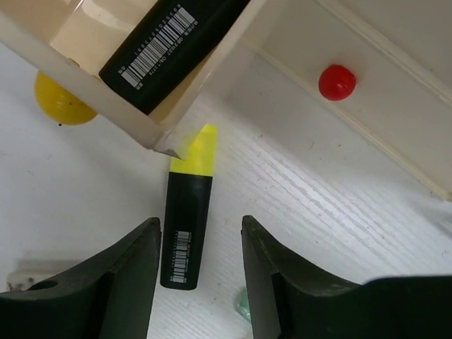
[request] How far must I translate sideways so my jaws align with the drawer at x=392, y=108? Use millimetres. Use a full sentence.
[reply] The lateral offset of the drawer at x=392, y=108 from the gripper fingertips is 99 mm to the right.
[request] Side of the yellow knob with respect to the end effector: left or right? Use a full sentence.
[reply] Compared with the jaws, the yellow knob is off to the left.
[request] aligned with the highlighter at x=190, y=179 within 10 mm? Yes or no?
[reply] No.
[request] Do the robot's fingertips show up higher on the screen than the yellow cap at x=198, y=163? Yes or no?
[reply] No.
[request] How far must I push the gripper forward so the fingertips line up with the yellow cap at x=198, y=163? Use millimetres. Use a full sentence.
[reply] The approach-axis offset between the TCP and the yellow cap at x=198, y=163 is 52 mm.
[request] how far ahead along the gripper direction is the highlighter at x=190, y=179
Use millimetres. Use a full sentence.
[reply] In the gripper's forward direction, the gap from the tips to the highlighter at x=190, y=179 measures 44 mm.
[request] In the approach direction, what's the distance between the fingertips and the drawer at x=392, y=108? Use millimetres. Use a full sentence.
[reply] The forward distance from the fingertips along the gripper's axis to the drawer at x=392, y=108 is 53 mm.
